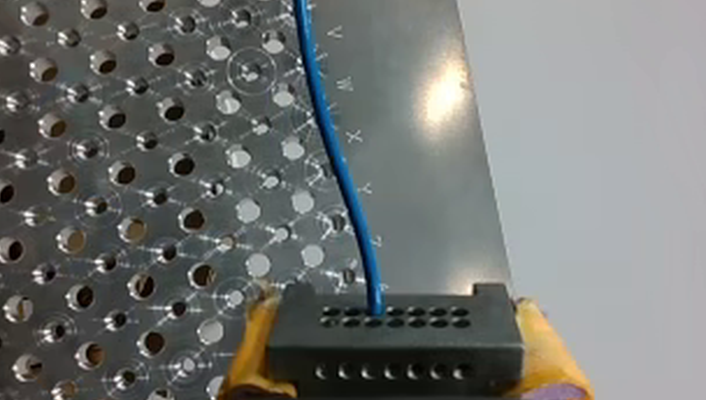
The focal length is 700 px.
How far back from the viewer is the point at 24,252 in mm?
242

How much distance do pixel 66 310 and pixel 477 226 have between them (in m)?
0.148

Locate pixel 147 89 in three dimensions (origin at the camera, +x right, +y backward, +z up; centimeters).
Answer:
(-7.3, -25.4, 3.9)

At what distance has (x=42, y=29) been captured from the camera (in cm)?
25.3

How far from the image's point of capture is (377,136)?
26.2 cm

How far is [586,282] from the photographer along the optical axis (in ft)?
0.884

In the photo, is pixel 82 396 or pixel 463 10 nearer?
pixel 82 396

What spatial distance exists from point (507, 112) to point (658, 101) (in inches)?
2.55

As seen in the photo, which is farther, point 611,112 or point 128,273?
point 611,112

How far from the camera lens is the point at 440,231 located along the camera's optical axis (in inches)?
10.22

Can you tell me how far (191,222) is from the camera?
0.824 ft

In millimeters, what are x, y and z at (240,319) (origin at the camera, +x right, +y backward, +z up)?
(-40, -247, -42)

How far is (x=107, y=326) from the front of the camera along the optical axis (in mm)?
242

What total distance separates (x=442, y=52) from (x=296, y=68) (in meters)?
0.056

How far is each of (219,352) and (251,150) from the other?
0.073m

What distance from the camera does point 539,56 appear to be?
27.9 cm

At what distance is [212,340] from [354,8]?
0.133 meters

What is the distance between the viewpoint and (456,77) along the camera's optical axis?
0.269 meters

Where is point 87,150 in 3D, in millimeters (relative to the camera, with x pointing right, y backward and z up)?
(-92, -249, 17)
